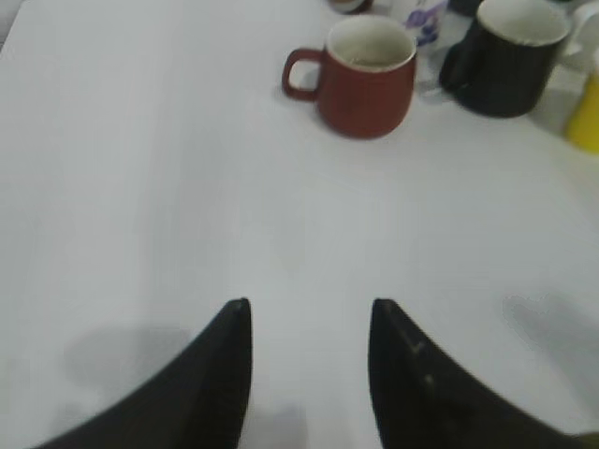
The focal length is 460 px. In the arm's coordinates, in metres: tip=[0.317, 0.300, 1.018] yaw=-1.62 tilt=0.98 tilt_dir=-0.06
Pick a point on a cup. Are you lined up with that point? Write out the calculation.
Cup: at (354, 105)
Spot straight below the gripper: below the image
Gap right in the image ≈ 0.045 m
Gap up in the image ≈ 0.264 m
Image right, in the arm's axes = (cos(yaw), sin(yaw)) = (cos(-1.62), sin(-1.62)) = (-0.049, -0.999)
Image up, in the arm's axes = (-sin(yaw), cos(yaw)) = (0.999, -0.049)
Move = gap right × image right + gap up × image up = 0.045 × (-0.049, -0.999) + 0.264 × (0.999, -0.049) = (0.262, -0.058) m
Target = tip + move = (0.317, 0.300) + (0.262, -0.058) = (0.579, 0.242) m
Distance to move = √(0.262² + (-0.058)²) = 0.268 m
Lined up (within 0.02 m)? 0.268 ≥ 0.02, so no
